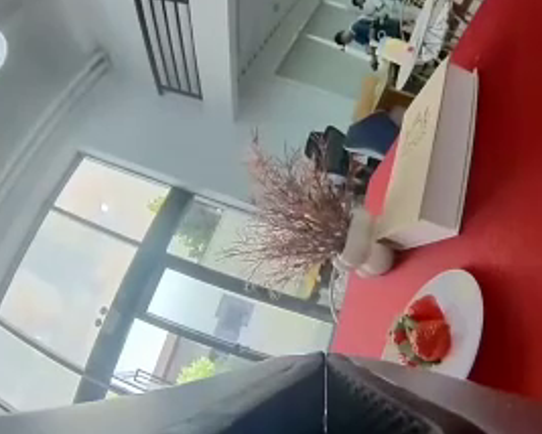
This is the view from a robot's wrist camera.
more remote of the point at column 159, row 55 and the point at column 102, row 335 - The point at column 159, row 55.
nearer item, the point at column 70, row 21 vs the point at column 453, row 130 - The point at column 453, row 130.
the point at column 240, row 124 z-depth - 4.3 metres.
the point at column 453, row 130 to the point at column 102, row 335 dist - 4.1 metres.
